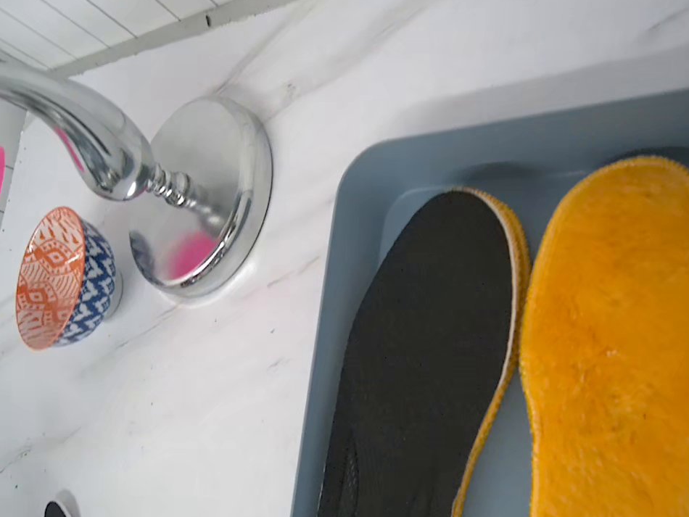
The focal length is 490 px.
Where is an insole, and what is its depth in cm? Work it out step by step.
Pixel: (431, 343)
Edge pixels: (329, 441), (468, 477)
Size in the image = √((468 − 329)² + (477 − 441)²) = 144 px
Real size ≈ 7.1 cm
Depth = focal length × real size / size in the image = 490 × 7.1 / 144 = 24.2 cm
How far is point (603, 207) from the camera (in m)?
0.203
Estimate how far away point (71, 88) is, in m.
0.296
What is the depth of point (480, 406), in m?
0.213
